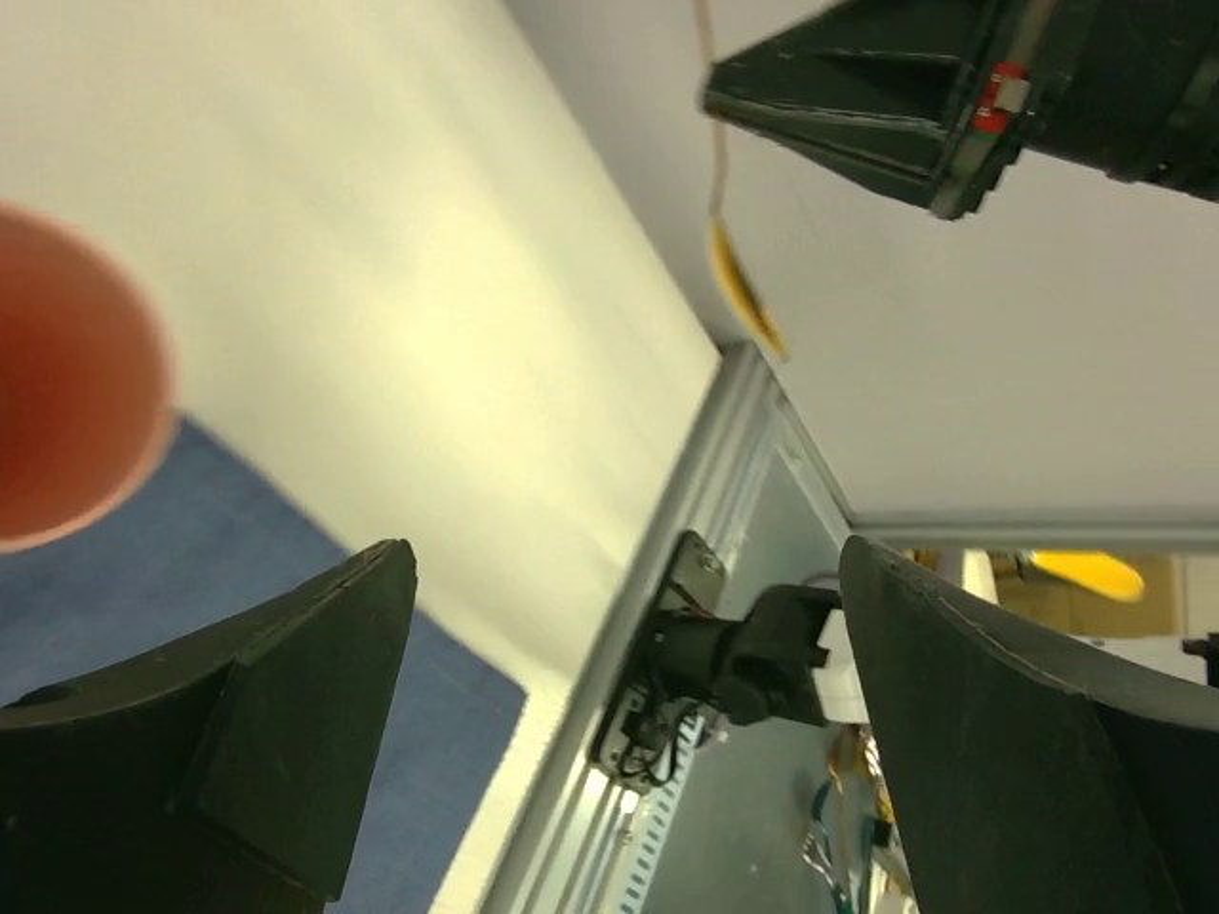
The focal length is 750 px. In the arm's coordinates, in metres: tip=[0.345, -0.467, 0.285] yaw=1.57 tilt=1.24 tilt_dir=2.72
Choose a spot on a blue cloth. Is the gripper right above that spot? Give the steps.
Blue cloth: at (210, 541)
Spot straight below the gripper: (167, 571)
Offset right in the image ~ 0.016 m
Offset up in the image ~ 0.013 m
Image right, in the arm's axes = (cos(yaw), sin(yaw)) = (cos(1.57), sin(1.57)) = (0.001, 1.000)
Image up, in the arm's axes = (-sin(yaw), cos(yaw)) = (-1.000, 0.001)
Move = offset right * image right + offset up * image up = 0.016 * (0.001, 1.000) + 0.013 * (-1.000, 0.001) = (-0.013, 0.016) m
New position = tip + move = (0.345, -0.467) + (-0.013, 0.016) = (0.332, -0.451) m
Distance to move = sqrt((-0.013)**2 + 0.016**2) = 0.021 m
Lined up (within 0.02 m)? 0.021 >= 0.02, so no
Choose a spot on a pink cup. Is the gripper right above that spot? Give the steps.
Pink cup: at (86, 400)
Spot straight below the gripper: (167, 571)
Offset right in the image ~ -0.054 m
Offset up in the image ~ 0.051 m
Image right, in the arm's axes = (cos(yaw), sin(yaw)) = (cos(1.57), sin(1.57)) = (0.001, 1.000)
Image up, in the arm's axes = (-sin(yaw), cos(yaw)) = (-1.000, 0.001)
Move = offset right * image right + offset up * image up = -0.054 * (0.001, 1.000) + 0.051 * (-1.000, 0.001) = (-0.051, -0.054) m
New position = tip + move = (0.345, -0.467) + (-0.051, -0.054) = (0.294, -0.521) m
Distance to move = sqrt((-0.051)**2 + (-0.054)**2) = 0.074 m
Lined up (within 0.02 m)? 0.074 >= 0.02, so no
